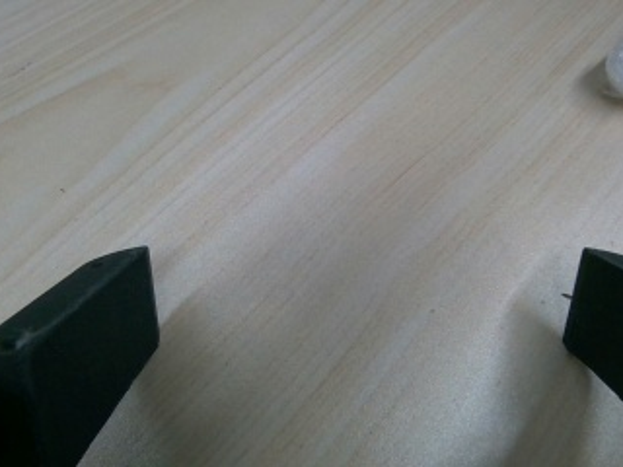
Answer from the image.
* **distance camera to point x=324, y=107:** 5 inches
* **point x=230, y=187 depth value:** 5 inches
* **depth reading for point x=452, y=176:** 5 inches
